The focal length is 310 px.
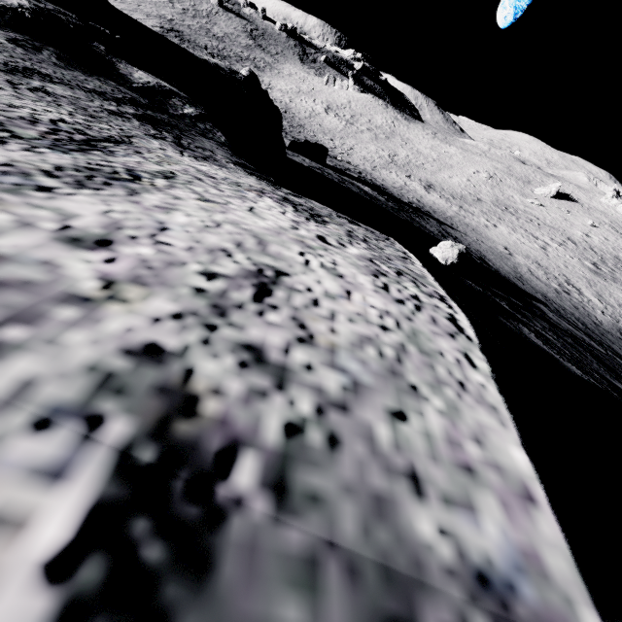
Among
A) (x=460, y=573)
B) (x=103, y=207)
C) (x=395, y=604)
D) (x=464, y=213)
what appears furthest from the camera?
(x=464, y=213)

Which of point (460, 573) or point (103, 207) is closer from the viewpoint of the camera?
point (460, 573)

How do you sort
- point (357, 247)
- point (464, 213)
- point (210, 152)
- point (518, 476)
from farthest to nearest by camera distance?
1. point (464, 213)
2. point (210, 152)
3. point (357, 247)
4. point (518, 476)

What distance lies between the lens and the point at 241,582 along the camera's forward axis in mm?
212

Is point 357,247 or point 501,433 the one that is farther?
point 357,247

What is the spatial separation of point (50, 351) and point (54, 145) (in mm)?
865

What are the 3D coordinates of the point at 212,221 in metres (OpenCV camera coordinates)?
(-0.22, -0.20, 0.68)

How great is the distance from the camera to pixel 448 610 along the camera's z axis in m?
0.25

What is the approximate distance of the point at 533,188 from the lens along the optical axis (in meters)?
49.4

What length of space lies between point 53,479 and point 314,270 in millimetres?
512

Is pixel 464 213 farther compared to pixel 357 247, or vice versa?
pixel 464 213

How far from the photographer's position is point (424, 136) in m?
61.2

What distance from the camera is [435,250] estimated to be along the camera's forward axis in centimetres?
675

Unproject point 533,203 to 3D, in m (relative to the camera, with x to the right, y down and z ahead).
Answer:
(30.91, -14.95, 43.28)

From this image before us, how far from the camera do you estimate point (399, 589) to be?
0.25m

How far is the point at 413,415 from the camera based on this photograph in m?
0.41

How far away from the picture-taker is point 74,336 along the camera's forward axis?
312 mm

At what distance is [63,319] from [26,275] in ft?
0.30

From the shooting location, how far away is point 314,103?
59594 mm

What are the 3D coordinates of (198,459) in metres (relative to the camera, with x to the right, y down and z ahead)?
(-0.10, 0.13, 0.27)

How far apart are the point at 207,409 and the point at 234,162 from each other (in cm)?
215

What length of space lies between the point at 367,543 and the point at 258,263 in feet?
1.49

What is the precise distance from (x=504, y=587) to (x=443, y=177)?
5236 cm
